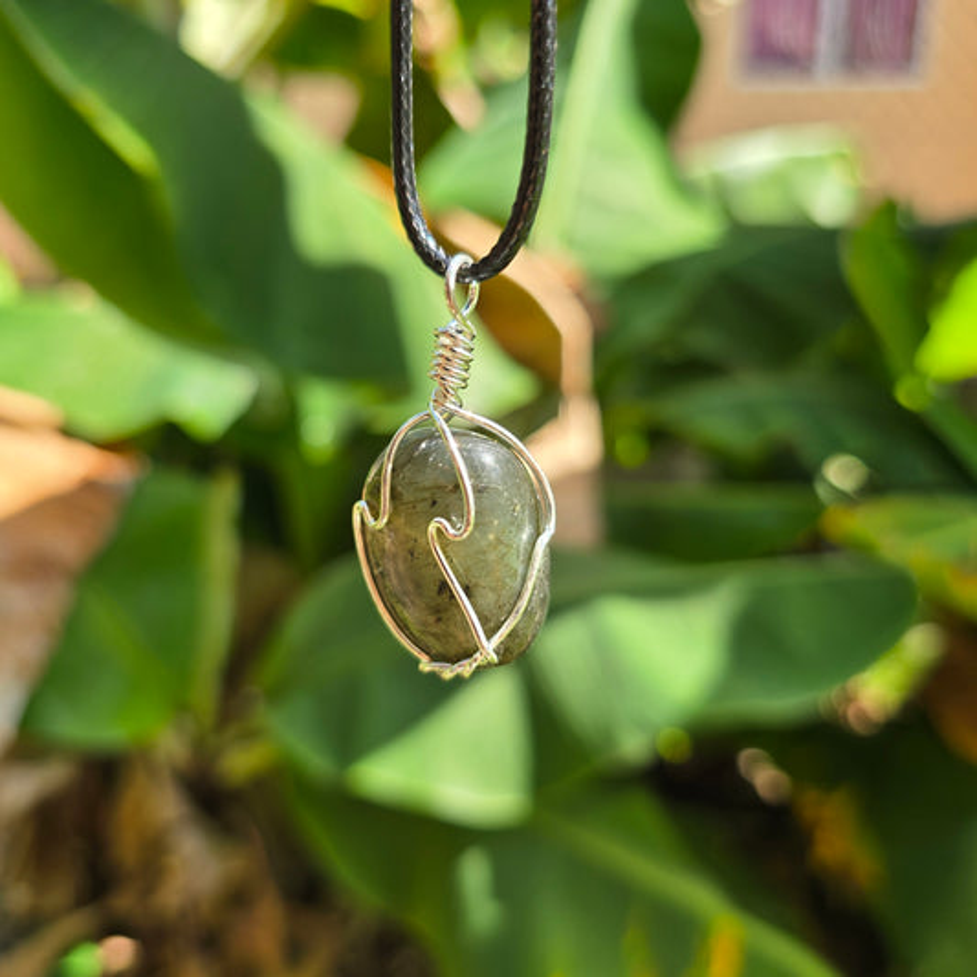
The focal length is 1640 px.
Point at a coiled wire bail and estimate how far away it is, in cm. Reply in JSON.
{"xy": [453, 341], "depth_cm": 14.8}
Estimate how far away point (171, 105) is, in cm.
21.7
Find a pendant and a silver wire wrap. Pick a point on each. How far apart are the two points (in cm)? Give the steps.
Pendant: at (457, 523), depth ≈ 14.8 cm
Silver wire wrap: at (439, 526), depth ≈ 14.7 cm
Difference in the image plane ≈ 0.2 cm
Depth difference = 14.8 - 14.7 = 0.1 cm
Total distance = √(difference in the image plane² + depth difference²) = √(0.2² + 0.1²) = 0.2 cm
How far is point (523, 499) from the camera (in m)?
0.151
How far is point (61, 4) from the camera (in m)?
0.220
